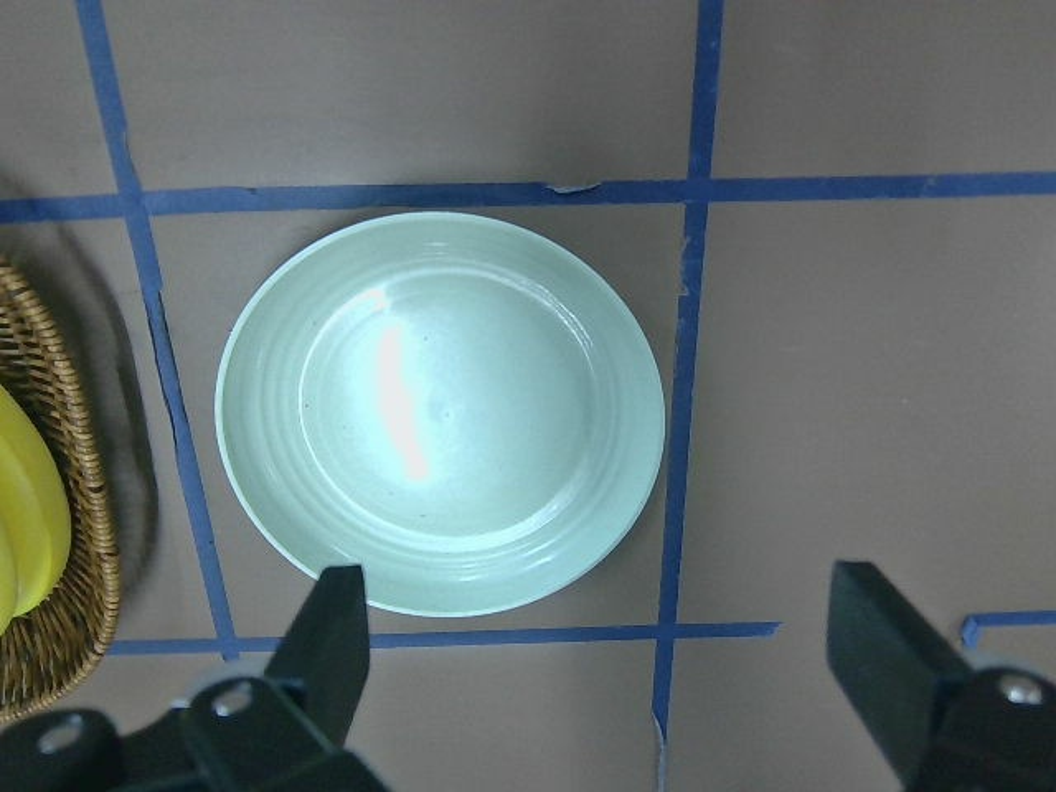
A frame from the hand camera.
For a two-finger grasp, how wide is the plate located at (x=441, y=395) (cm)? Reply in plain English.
The width across the plate located at (x=441, y=395) works out to 19.5 centimeters.

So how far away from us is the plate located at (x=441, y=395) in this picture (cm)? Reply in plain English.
The estimated depth of the plate located at (x=441, y=395) from the camera is 35.5 centimeters.

